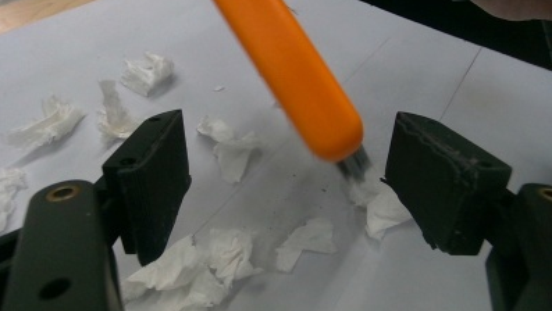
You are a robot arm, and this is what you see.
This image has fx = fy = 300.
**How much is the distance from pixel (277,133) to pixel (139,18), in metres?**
Approximately 0.221 m

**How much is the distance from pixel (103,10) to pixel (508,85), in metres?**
Approximately 0.443 m

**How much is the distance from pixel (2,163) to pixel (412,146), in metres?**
Approximately 0.259 m

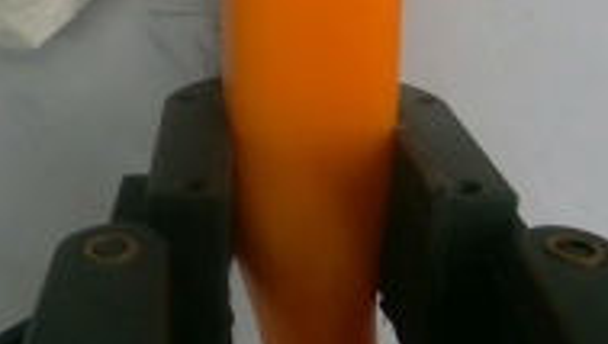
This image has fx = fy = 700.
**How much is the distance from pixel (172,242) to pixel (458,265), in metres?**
Approximately 0.031 m

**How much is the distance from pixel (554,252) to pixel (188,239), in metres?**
Approximately 0.038 m

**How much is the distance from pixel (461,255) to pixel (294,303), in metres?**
Approximately 0.026 m

